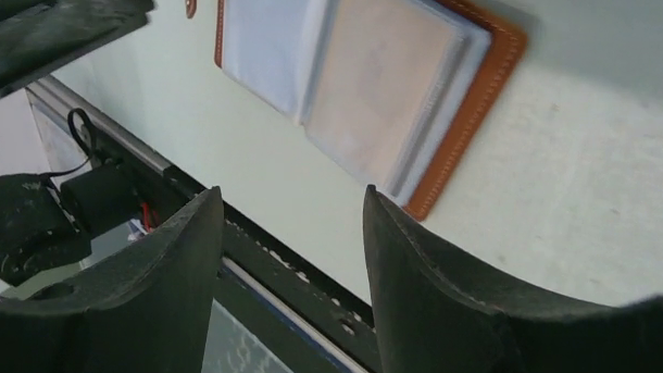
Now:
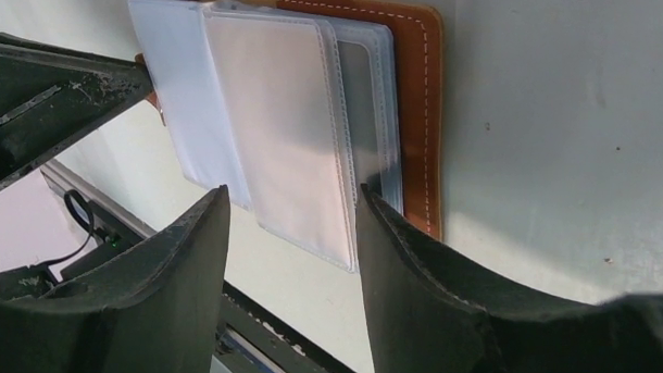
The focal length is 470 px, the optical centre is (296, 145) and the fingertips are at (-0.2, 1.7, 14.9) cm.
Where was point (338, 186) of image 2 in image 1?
[405, 137]
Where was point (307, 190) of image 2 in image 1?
[374, 129]
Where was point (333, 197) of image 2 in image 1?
[399, 143]
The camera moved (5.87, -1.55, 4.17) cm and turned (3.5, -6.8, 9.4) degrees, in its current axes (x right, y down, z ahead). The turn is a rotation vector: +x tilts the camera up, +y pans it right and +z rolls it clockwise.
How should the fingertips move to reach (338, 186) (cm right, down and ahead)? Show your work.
Same point in image 1: (405, 137)
Lens distortion: small
With the camera's turn undone = (405, 137) rotated by (-3.5, 6.8, -9.4) degrees = (465, 143)
Parallax in x = 465 - 338 = 127 px
Pixels from centre = 465 - 296 = 169 px
Depth = (focal length * move right - pixels from centre * move ahead) / parallax = (470 * 5.87 - 169 * 4.17) / 127 = (2758.9 - 704.73) / 127 = 2054.17 / 127 = 16.2 cm
Right of the camera = (x - centre x) * depth / focal length = (338 - 296) * 16.2 / 470 = 1.4 cm
Down from the camera = (y - centre y) * depth / focal length = (186 - 145) * 16.2 / 470 = 1.4 cm
Offset = (right, down, depth) - fingertips = (1.4, 1.4, 16.2) - (-0.2, 1.7, 14.9) = (1.6, -0.3, 1.3) cm
Between the fingers? maybe
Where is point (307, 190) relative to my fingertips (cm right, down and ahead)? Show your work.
Same point in image 1: (374, 129)
Lens distortion: small
With the camera's turn undone = (374, 129) rotated by (-3.5, 6.8, -9.4) degrees = (431, 140)
Parallax in x = 431 - 307 = 124 px
Pixels from centre = 431 - 296 = 135 px
Depth = (focal length * move right - pixels from centre * move ahead) / parallax = (470 * 5.87 - 135 * 4.17) / 124 = (2758.9 - 562.95) / 124 = 2195.95 / 124 = 17.7 cm
Right of the camera = (x - centre x) * depth / focal length = (307 - 296) * 17.7 / 470 = 0.4 cm
Down from the camera = (y - centre y) * depth / focal length = (190 - 145) * 17.7 / 470 = 1.7 cm
Offset = (right, down, depth) - fingertips = (0.4, 1.7, 17.7) - (-0.2, 1.7, 14.9) = (0.6, 0.0, 2.8) cm
Between the fingers? no
